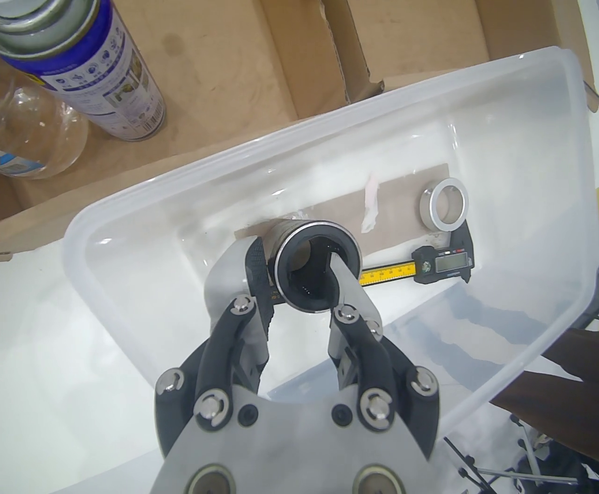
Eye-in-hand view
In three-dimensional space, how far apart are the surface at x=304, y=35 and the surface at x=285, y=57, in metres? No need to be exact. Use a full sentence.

The segment joining the surface at x=304, y=35 and the surface at x=285, y=57 has a length of 0.03 m.

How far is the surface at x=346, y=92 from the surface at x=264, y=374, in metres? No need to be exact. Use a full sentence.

distance from the surface at x=346, y=92 to the surface at x=264, y=374 is roughly 0.22 m

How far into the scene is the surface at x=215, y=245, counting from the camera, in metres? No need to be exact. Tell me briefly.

The depth at the surface at x=215, y=245 is 0.17 m.

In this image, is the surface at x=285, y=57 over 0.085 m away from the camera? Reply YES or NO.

YES

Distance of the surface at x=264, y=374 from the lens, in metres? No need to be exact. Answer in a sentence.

The camera's distance to the surface at x=264, y=374 comes out to 0.20 m.

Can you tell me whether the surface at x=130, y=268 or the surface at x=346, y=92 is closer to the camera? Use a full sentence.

Of the surface at x=130, y=268 and the surface at x=346, y=92, the one in front from the camera's view is the surface at x=346, y=92.

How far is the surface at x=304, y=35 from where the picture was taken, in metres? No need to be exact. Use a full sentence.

In camera coordinates, the surface at x=304, y=35 has a depth of 0.13 m.

